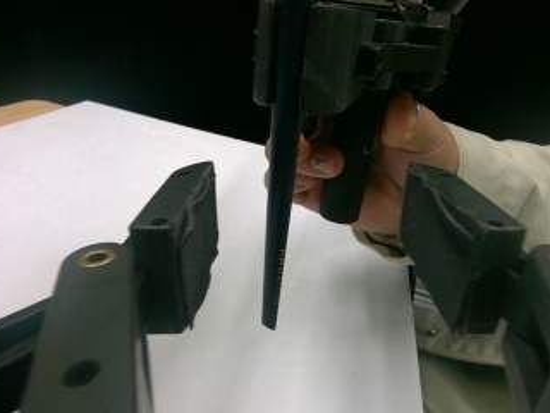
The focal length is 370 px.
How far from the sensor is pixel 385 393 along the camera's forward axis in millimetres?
231

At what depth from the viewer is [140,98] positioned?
107.1 cm

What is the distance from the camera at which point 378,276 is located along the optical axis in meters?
0.335

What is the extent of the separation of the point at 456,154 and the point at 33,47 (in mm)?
1351

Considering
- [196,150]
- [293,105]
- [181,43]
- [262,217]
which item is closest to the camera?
[293,105]

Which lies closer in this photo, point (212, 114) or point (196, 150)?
point (196, 150)

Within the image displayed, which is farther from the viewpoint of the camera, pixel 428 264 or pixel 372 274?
pixel 372 274

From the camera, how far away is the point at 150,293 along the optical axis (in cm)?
8.1

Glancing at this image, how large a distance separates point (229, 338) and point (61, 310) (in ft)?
0.657

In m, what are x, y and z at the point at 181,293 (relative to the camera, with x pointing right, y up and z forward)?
(-0.021, -0.019, 0.083)

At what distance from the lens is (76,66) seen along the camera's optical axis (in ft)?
3.674

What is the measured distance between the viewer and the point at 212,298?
0.278m

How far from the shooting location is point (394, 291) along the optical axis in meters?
0.320

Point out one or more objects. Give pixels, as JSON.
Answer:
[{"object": "dark brush handle", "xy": [279, 214]}]

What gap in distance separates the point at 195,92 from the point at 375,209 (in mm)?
879

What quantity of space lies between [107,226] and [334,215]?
21.7 centimetres

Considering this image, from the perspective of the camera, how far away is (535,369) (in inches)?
2.63

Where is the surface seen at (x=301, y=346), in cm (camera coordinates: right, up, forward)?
(1.8, -9.5, 25.2)
